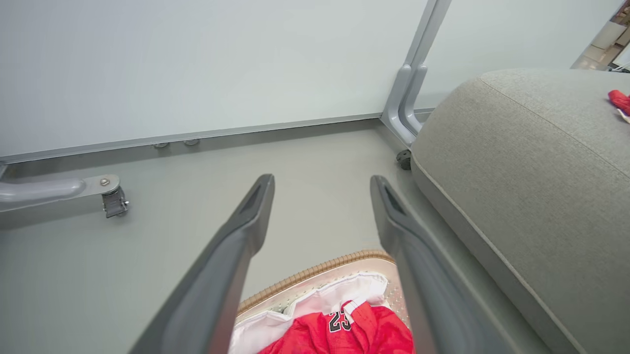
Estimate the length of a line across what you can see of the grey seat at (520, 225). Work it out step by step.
Actual size: about 45.1 cm
Opposite edges: (520, 69), (520, 312)
Apparent size = 312 - 69 = 243 px
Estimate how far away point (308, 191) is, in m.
0.602
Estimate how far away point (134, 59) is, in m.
0.419
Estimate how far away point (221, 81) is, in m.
0.510
